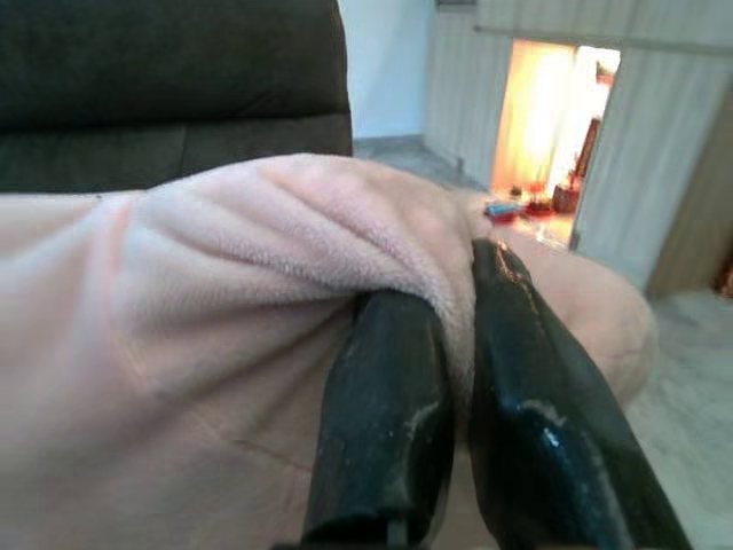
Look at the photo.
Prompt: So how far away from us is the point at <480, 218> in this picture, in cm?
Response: 9.9 cm

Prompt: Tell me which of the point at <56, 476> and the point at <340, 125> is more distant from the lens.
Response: The point at <340, 125>

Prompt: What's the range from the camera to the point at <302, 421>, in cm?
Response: 8.6 cm

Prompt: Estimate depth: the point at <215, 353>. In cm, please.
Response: 8.1 cm

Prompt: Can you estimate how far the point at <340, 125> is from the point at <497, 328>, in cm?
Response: 81.1 cm

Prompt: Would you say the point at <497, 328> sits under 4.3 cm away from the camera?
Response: No

